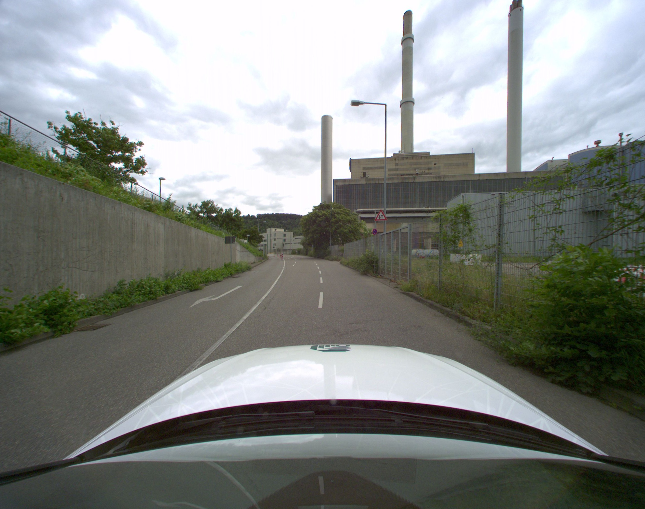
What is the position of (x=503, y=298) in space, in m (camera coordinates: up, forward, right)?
(-0.96, 5.21, 3.79)

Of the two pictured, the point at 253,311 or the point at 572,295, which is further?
the point at 253,311

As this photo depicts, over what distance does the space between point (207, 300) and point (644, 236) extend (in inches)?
377

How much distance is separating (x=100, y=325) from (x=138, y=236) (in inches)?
196

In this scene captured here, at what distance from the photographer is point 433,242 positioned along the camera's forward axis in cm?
795

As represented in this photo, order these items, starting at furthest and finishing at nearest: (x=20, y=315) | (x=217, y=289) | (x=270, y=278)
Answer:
1. (x=270, y=278)
2. (x=217, y=289)
3. (x=20, y=315)

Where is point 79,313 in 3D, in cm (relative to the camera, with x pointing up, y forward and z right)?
(-128, 521, -535)

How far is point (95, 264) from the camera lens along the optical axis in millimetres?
7452

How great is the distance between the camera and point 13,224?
536 centimetres

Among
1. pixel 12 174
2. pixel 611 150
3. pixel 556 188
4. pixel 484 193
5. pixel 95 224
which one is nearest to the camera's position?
pixel 611 150

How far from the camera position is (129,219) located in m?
8.94

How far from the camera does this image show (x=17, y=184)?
5442 millimetres

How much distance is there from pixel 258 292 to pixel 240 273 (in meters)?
10.9

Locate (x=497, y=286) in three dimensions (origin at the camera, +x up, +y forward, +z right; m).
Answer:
(-0.69, 5.02, 3.55)

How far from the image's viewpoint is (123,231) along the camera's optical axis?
28.3ft

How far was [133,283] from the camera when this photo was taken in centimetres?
862

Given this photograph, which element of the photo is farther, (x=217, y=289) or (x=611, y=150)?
(x=217, y=289)

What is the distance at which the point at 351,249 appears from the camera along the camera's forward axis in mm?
27230

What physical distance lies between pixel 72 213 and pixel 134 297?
281 cm

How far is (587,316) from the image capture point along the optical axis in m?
2.72

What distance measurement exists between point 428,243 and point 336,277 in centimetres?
736

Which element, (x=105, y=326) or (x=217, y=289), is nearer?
(x=105, y=326)

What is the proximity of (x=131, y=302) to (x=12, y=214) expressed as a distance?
305 cm
